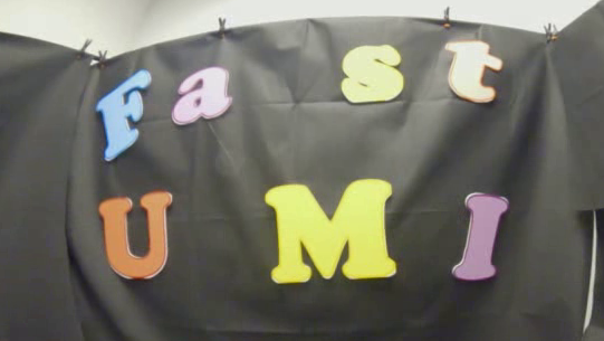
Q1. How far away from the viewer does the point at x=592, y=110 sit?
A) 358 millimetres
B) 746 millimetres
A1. B)

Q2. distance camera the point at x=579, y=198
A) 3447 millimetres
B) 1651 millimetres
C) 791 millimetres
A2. C)

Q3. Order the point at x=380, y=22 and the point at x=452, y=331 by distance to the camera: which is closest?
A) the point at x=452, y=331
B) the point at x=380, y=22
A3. A)

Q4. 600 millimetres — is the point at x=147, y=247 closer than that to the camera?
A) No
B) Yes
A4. A)

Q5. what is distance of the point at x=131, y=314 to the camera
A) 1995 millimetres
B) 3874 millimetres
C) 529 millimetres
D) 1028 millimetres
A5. D)

